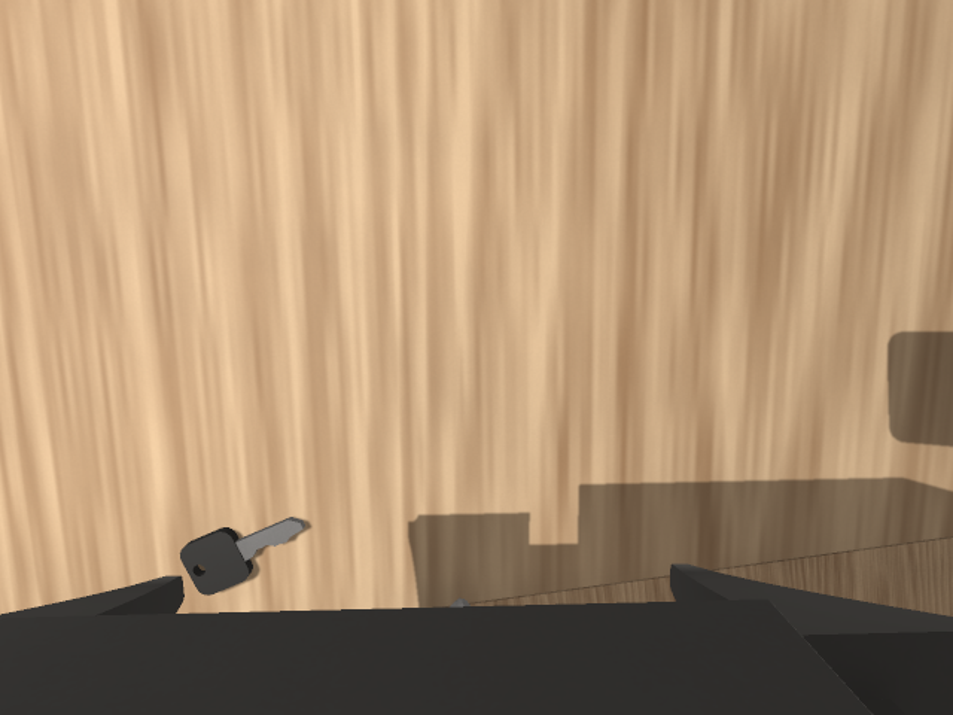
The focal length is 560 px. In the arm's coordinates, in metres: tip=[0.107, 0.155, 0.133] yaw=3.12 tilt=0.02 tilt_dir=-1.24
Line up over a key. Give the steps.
Key: at (231, 554)
Going straight down, the gripper lands at: (443, 476)
Gap right in the picture ≈ -0.069 m
Gap up in the picture ≈ -0.023 m
Picture right, in the arm's axes = (cos(yaw), sin(yaw)) = (cos(3.12), sin(3.12)) = (-1.000, 0.022)
Picture up, in the arm's axes = (-sin(yaw), cos(yaw)) = (-0.022, -1.000)
Move = gap right × picture right + gap up × picture up = -0.069 × (-1.000, 0.022) + (-0.023) × (-0.022, -1.000) = (0.070, 0.021) m
Goal = tip + move = (0.107, 0.155) + (0.070, 0.021) = (0.177, 0.176) m
Distance to move = √(0.070² + 0.021²) = 0.073 m
Already lined up (within 0.02 m)? 0.073 ≥ 0.02, so no
